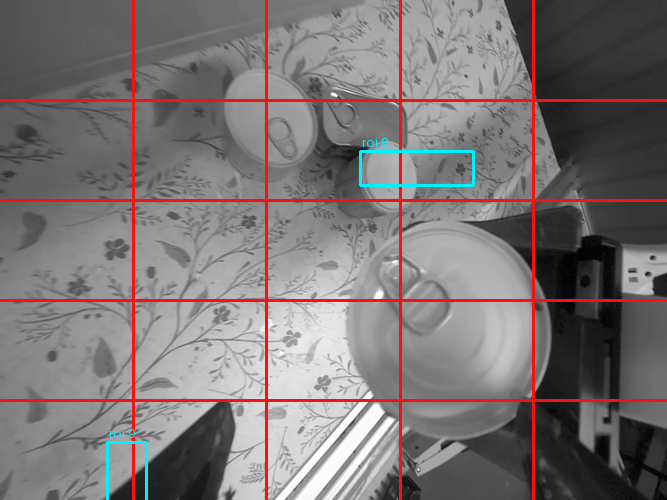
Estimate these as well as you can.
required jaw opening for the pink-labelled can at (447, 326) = 7.4cm
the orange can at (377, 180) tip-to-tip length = 9.0cm
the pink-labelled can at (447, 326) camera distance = 11.1cm
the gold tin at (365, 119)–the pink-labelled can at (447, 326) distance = 24.8cm
